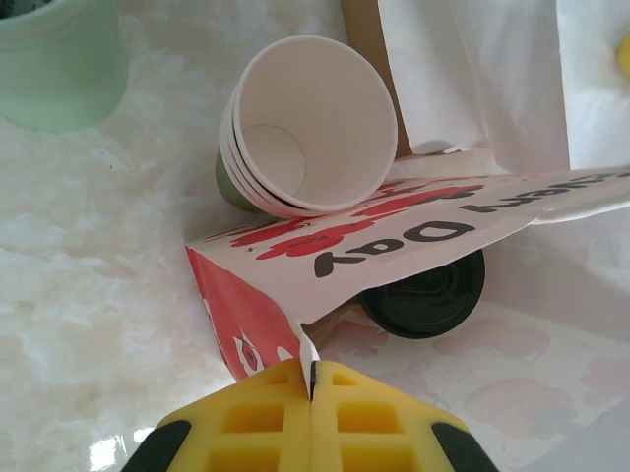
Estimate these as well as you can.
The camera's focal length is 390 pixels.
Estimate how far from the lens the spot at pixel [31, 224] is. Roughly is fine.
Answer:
about 28 cm
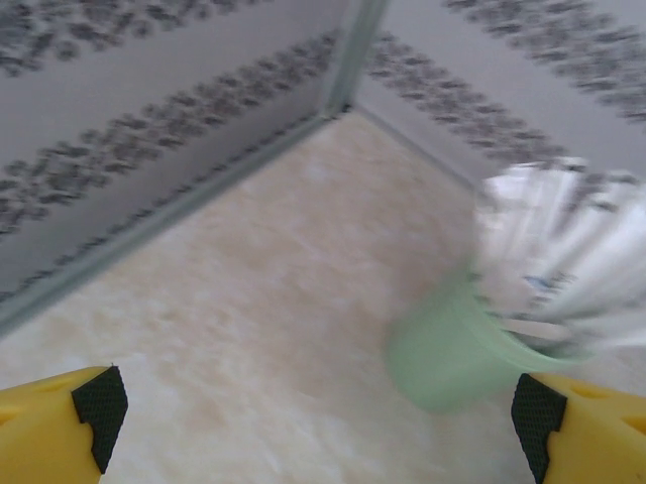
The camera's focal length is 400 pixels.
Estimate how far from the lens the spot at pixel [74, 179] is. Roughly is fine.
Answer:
about 34 cm
